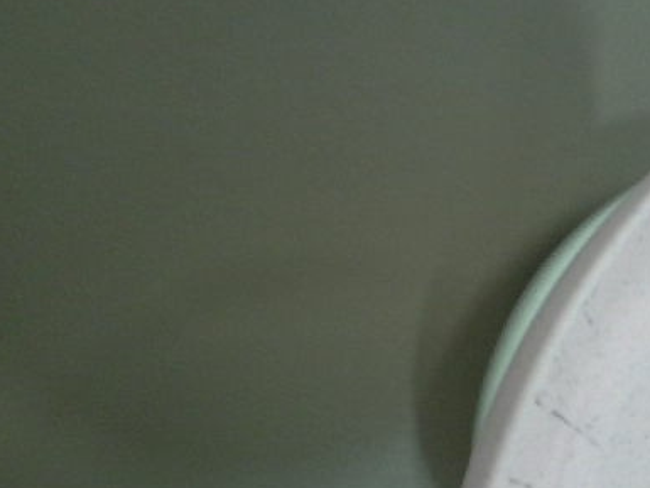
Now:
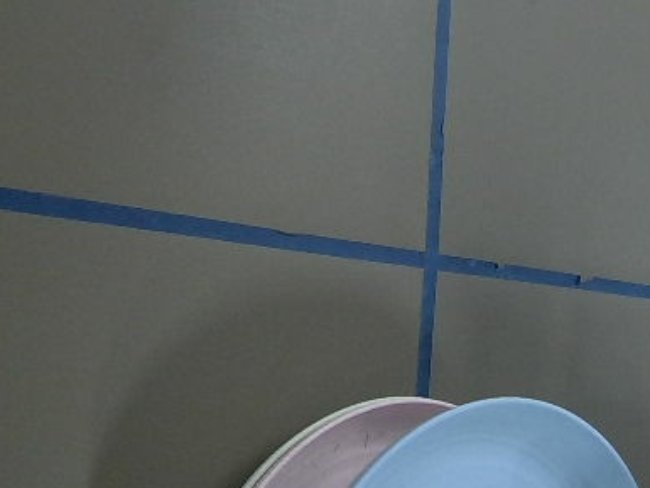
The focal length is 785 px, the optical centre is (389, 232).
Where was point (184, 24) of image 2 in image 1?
out of view
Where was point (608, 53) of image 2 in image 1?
out of view
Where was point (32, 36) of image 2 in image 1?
out of view
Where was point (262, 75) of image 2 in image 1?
out of view
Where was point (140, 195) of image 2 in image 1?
out of view
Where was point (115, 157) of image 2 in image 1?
out of view
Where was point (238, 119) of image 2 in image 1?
out of view
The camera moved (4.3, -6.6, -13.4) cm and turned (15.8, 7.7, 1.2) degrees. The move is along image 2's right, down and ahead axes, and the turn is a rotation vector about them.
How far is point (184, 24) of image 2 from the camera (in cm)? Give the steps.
Match in image 1: out of view, so can't triangulate
Depth by eye ~ 39.7 cm
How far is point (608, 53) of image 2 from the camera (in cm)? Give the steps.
Match in image 1: out of view, so can't triangulate
Depth by eye ~ 56.8 cm
